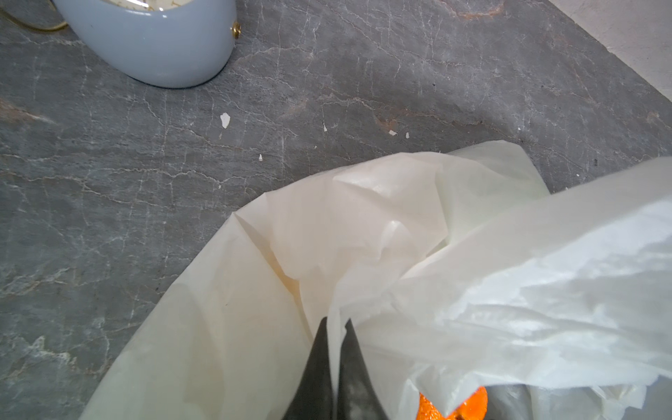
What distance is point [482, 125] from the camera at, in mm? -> Roughly 227 mm from the viewpoint.
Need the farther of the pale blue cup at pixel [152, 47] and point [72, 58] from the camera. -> Point [72, 58].
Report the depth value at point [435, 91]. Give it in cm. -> Around 21.8 cm.
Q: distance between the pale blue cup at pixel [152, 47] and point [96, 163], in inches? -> Around 2.9 in, point to point.
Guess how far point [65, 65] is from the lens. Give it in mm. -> I'd estimate 143 mm.
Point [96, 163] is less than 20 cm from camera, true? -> Yes
